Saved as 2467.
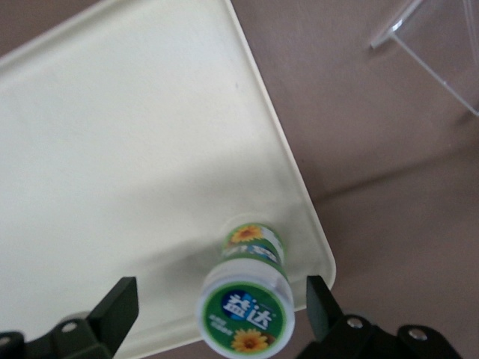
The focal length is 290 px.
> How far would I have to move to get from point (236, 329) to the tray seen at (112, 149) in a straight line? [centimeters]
16
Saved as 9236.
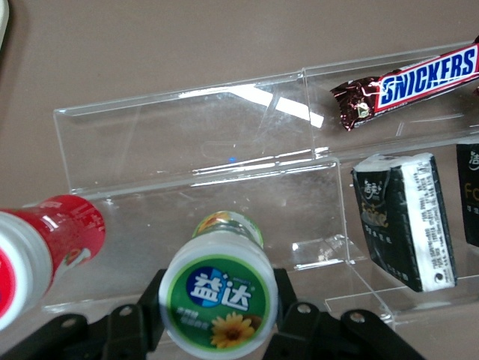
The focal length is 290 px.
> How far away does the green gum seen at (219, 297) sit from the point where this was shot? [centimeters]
12
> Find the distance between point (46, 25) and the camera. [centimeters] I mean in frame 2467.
22
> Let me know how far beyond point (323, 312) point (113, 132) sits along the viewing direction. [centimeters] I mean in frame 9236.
18
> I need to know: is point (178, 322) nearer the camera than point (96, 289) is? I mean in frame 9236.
yes
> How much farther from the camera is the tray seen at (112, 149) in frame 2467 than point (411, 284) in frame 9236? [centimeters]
7
